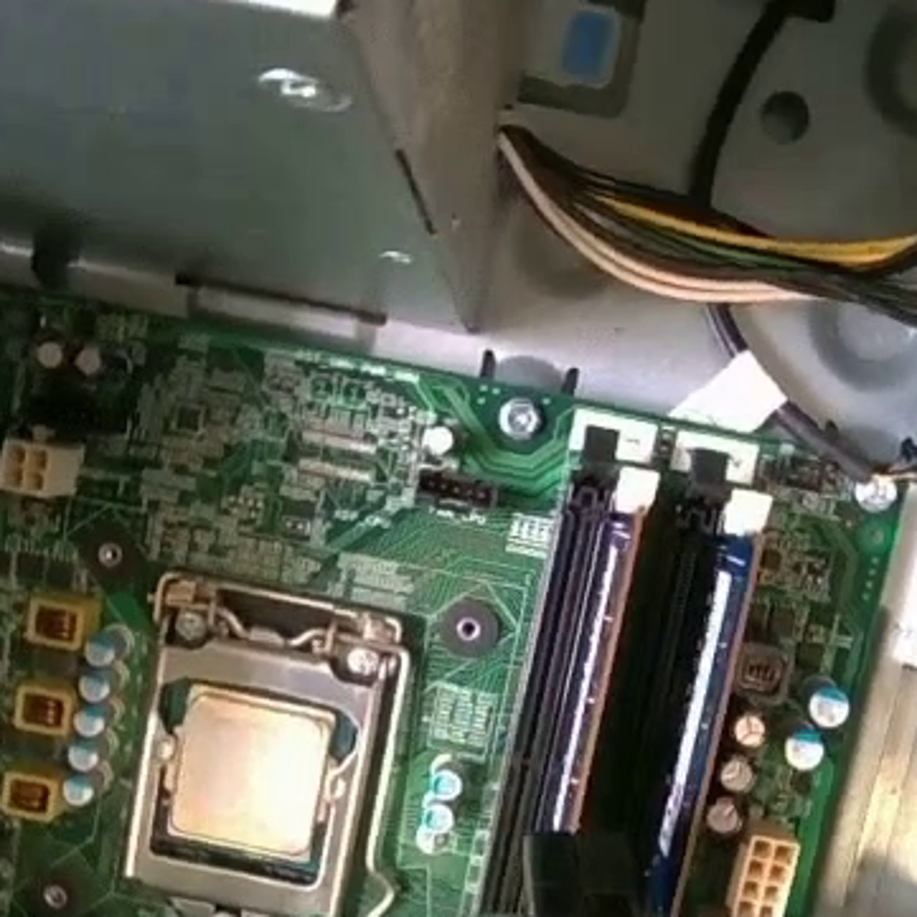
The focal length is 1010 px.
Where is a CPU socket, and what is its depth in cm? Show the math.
Location: (280, 689)
Endpoints: (243, 910), (287, 595)
Size in the image = √((287 − 243)² + (910 − 595)²) = 318 px
Actual size ≈ 6.6 cm
Distance from the camera = focal length × actual size ÷ size in the image = 1010 × 6.6 ÷ 318 = 21.0 cm
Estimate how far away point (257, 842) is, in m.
0.206
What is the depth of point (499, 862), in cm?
20.4
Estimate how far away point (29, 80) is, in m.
0.083
